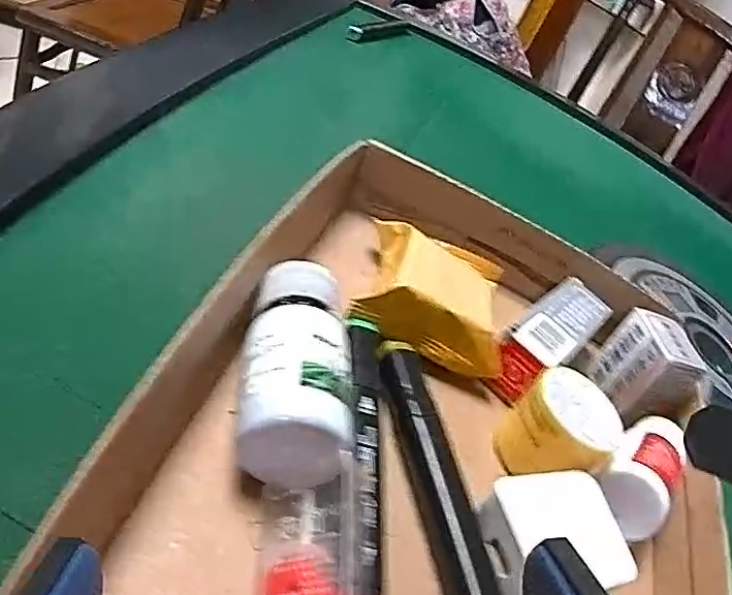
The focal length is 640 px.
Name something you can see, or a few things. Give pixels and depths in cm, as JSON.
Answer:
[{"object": "cardboard tray", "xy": [129, 423], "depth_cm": 14.8}, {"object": "white bottle", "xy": [294, 392], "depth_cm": 17.6}]

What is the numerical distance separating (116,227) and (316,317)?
0.359 feet

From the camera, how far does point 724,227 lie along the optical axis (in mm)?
692

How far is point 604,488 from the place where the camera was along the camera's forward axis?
0.727ft

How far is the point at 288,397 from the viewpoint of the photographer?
0.571ft

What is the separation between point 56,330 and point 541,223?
0.331 m

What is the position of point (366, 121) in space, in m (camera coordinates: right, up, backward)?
(0.001, 0.125, -0.441)

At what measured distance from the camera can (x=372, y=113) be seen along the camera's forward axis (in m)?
0.458

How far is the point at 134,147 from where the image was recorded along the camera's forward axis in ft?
1.010

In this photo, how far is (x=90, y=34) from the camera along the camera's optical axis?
1.064 metres

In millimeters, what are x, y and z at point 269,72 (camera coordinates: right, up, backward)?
(-68, 168, -448)

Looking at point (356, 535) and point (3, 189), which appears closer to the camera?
point (356, 535)

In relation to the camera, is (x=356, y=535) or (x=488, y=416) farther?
(x=488, y=416)

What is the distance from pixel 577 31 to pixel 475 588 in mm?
2310

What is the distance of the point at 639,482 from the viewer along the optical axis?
8.42 inches

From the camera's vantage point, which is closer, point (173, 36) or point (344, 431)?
point (344, 431)

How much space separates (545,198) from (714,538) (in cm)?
31.0

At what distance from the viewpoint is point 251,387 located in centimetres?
17.9
